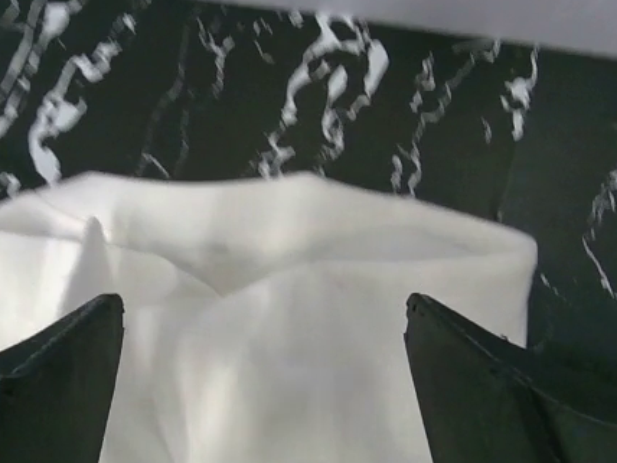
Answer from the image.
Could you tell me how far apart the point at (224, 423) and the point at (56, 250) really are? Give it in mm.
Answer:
Roughly 107 mm
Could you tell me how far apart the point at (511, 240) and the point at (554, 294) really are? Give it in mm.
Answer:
Roughly 32 mm
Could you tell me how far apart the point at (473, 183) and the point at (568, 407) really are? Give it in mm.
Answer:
Roughly 170 mm
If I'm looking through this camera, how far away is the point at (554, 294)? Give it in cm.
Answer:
Roughly 22.3 cm
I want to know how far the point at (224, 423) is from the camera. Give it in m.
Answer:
Roughly 0.196 m
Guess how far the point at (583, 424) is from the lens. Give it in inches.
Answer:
Roughly 2.7 in
